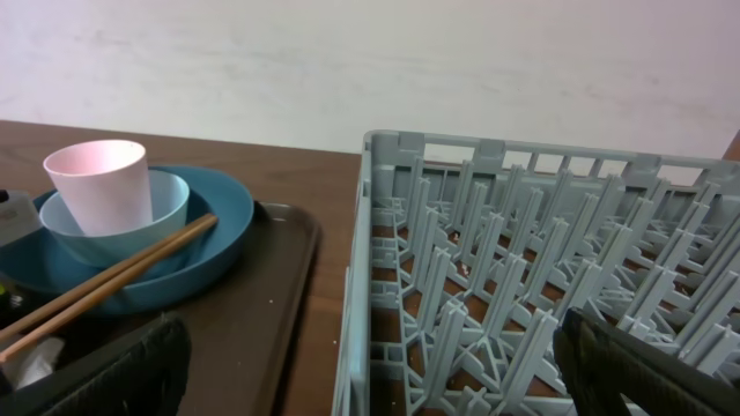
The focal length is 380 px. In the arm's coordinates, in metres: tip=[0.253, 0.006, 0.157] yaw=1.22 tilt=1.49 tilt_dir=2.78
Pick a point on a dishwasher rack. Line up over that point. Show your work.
Dishwasher rack: pixel (520, 231)
Spot straight below the gripper: below the picture
Error right in the picture ≈ 0.169 m
Error up in the picture ≈ 0.266 m
Picture right, in the arm's axes = (cos(yaw), sin(yaw)) = (cos(1.22), sin(1.22)) = (0.344, 0.939)
Picture up, in the arm's axes = (-sin(yaw), cos(yaw)) = (-0.939, 0.344)
Move = error right × picture right + error up × picture up = 0.169 × (0.344, 0.939) + 0.266 × (-0.939, 0.344) = (-0.192, 0.250) m
Goal = tip + move = (0.253, 0.006) + (-0.192, 0.250) = (0.061, 0.256) m
Length of the move = √((-0.192)² + 0.250²) = 0.315 m
Lined up already (within 0.02 m)? 0.315 ≥ 0.02, so no
